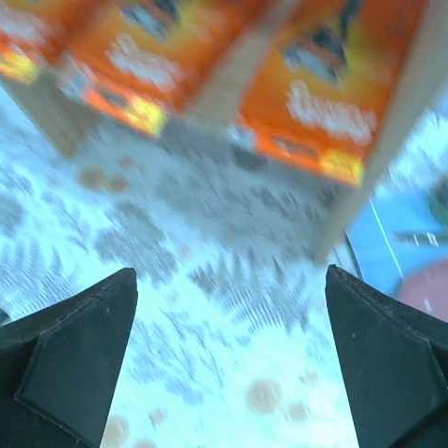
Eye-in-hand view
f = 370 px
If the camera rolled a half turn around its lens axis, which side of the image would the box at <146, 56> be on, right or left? right
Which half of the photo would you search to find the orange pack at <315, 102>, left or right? right
